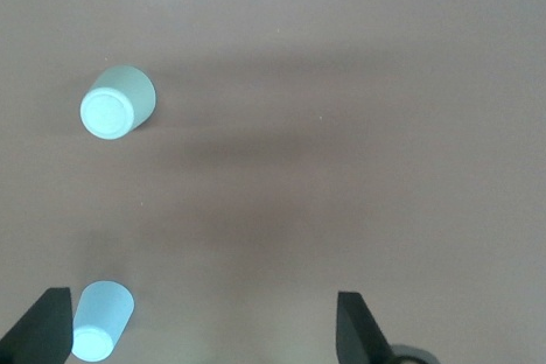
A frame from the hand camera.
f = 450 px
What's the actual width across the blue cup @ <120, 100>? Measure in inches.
2.5
